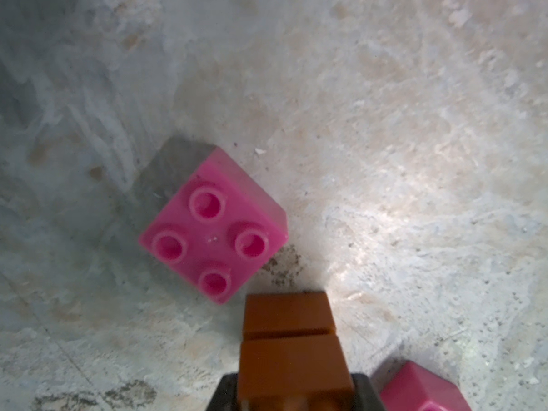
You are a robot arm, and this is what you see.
Question: Measuring in pixels up from the bottom edge of the photo, is the orange bricks seen at [289, 342] at a greater height than the pink brick seen at [212, 239]?
A: yes
B: no
Answer: B

Question: If y increases upward from the bottom of the image, is the y of the pink brick seen at [212, 239] minus the y of the orange bricks seen at [289, 342] negative or positive?
A: positive
B: negative
Answer: A

